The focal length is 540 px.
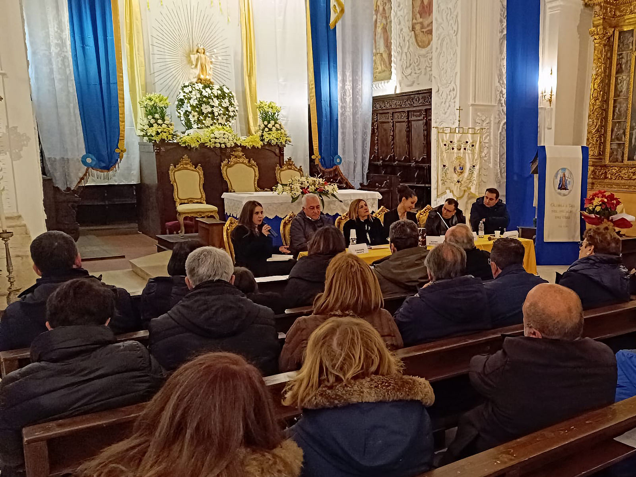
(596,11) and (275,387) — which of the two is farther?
(596,11)

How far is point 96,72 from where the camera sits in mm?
8492

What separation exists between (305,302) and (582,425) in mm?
1924

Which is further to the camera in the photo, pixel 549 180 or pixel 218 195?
pixel 218 195

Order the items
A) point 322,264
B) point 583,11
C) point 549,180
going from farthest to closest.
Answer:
point 583,11
point 549,180
point 322,264

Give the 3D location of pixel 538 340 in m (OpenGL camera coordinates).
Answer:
(0.81, -0.37, -1.97)

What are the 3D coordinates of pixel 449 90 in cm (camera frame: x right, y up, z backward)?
(215, 242, -875)

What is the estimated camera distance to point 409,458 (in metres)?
1.55

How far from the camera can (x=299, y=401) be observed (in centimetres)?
154

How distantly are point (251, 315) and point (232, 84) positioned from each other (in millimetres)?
8705

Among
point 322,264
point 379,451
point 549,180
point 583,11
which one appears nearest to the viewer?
point 379,451

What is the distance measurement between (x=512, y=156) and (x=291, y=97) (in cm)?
442

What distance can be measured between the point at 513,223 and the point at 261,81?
541 centimetres

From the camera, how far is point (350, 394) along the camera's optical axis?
4.91ft

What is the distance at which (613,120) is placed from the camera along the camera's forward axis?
8258 mm

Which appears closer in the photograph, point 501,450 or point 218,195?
point 501,450

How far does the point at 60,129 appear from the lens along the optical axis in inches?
332

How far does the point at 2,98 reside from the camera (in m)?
5.16

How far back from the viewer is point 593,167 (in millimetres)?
8508

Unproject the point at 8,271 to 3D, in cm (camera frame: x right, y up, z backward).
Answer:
(-290, -31, -504)

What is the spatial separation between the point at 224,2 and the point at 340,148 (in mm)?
3501

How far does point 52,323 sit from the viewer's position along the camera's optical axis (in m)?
2.04

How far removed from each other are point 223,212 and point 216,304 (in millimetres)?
7426
